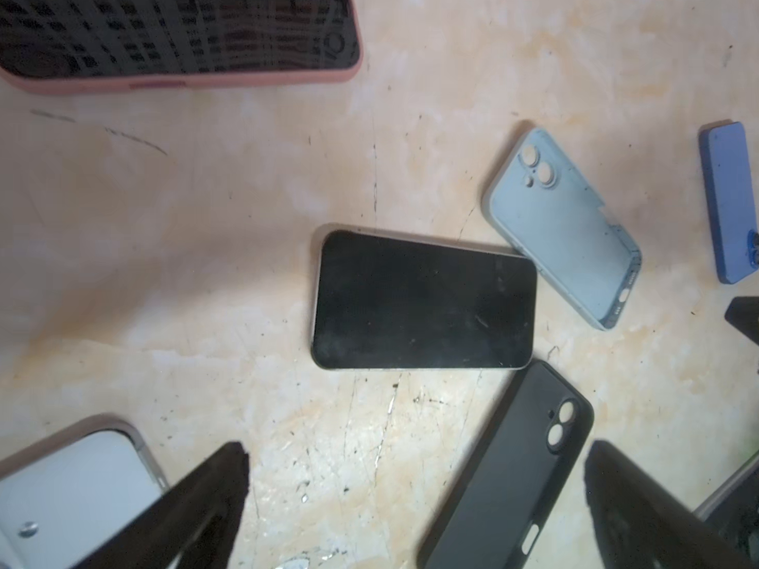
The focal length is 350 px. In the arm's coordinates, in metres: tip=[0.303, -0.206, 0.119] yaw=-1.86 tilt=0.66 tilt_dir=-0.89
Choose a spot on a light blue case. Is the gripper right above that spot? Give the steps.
Light blue case: at (544, 205)
Where the gripper would land: (333, 377)
Gap right in the image ≈ 0.148 m
Gap up in the image ≈ 0.101 m
Image right, in the arm's axes = (cos(yaw), sin(yaw)) = (cos(-1.86), sin(-1.86)) = (-0.285, -0.958)
Image up, in the arm's axes = (-sin(yaw), cos(yaw)) = (0.958, -0.285)
Move = gap right × image right + gap up × image up = 0.148 × (-0.285, -0.958) + 0.101 × (0.958, -0.285) = (0.055, -0.171) m
Target = tip + move = (0.303, -0.206) + (0.055, -0.171) = (0.358, -0.377) m
Length of the move = √(0.055² + (-0.171)²) = 0.180 m
Lined up (within 0.02 m)? 0.180 ≥ 0.02, so no
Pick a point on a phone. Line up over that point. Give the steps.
Phone: at (416, 304)
Where the gripper would land: (333, 377)
Gap right in the image ≈ 0.047 m
Gap up in the image ≈ 0.037 m
Image right, in the arm's axes = (cos(yaw), sin(yaw)) = (cos(-1.86), sin(-1.86)) = (-0.285, -0.958)
Image up, in the arm's axes = (-sin(yaw), cos(yaw)) = (0.958, -0.285)
Move = gap right × image right + gap up × image up = 0.047 × (-0.285, -0.958) + 0.037 × (0.958, -0.285) = (0.022, -0.056) m
Target = tip + move = (0.303, -0.206) + (0.022, -0.056) = (0.325, -0.262) m
Length of the move = √(0.022² + (-0.056)²) = 0.060 m
Lined up before the move (within 0.02 m)? 0.060 ≥ 0.02, so no
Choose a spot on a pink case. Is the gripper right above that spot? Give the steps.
Pink case: at (228, 79)
Where the gripper would land: (333, 377)
Gap right in the image ≈ -0.054 m
Gap up in the image ≈ 0.136 m
Image right, in the arm's axes = (cos(yaw), sin(yaw)) = (cos(-1.86), sin(-1.86)) = (-0.285, -0.958)
Image up, in the arm's axes = (-sin(yaw), cos(yaw)) = (0.958, -0.285)
Move = gap right × image right + gap up × image up = -0.054 × (-0.285, -0.958) + 0.136 × (0.958, -0.285) = (0.146, 0.013) m
Target = tip + move = (0.303, -0.206) + (0.146, 0.013) = (0.449, -0.193) m
Length of the move = √(0.146² + 0.013²) = 0.147 m
Lined up (within 0.02 m)? 0.147 ≥ 0.02, so no
